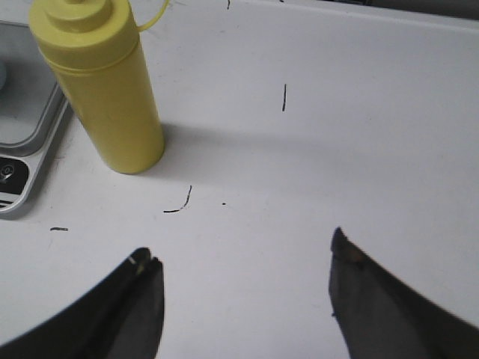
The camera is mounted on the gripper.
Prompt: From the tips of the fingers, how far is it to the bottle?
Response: Approximately 175 mm.

